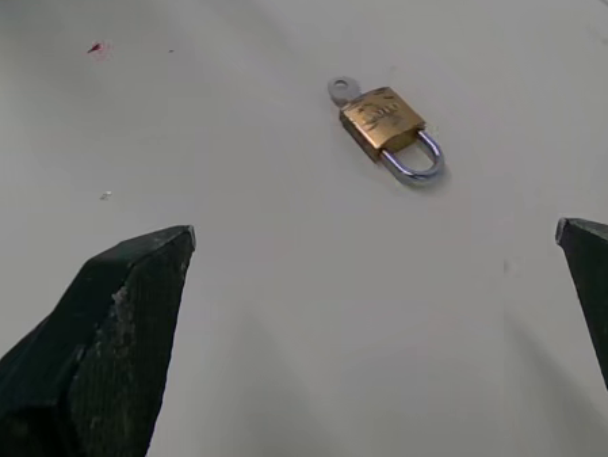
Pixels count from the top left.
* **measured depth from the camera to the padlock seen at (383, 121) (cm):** 19.1
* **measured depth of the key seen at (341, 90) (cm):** 20.9
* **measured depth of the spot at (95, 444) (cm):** 6.5
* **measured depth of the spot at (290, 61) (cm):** 21.6
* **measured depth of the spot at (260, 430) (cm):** 11.7
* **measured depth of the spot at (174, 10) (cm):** 22.9
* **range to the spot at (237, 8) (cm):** 23.1
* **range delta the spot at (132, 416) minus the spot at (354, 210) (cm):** -10.7
